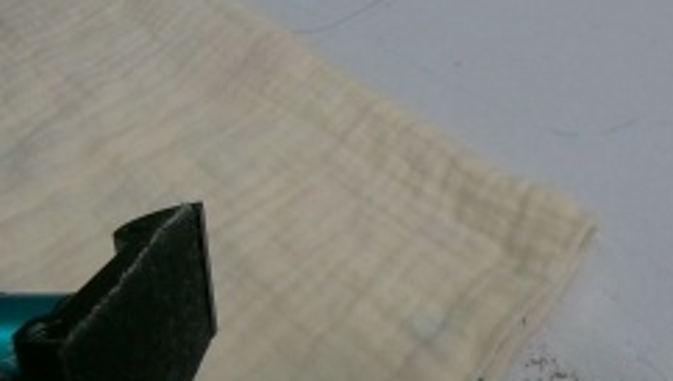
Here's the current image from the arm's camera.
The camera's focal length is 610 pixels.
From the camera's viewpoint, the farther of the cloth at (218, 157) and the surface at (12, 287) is the cloth at (218, 157).
